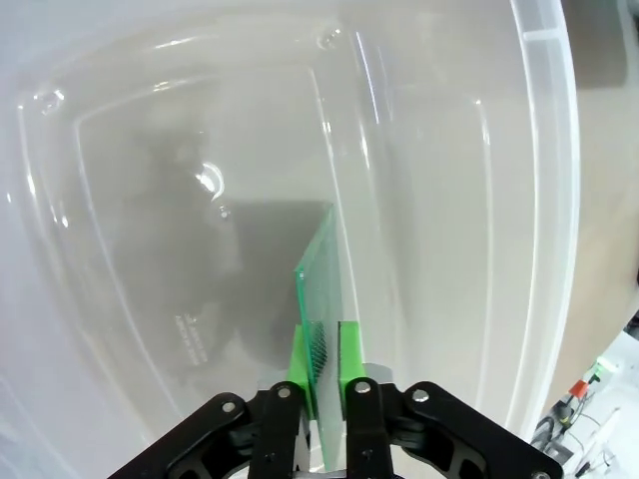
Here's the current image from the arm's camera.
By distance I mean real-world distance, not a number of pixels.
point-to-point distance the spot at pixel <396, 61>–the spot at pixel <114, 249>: 17.1 centimetres
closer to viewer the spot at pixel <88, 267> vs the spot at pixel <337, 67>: the spot at pixel <88, 267>
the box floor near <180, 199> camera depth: 15.3 centimetres
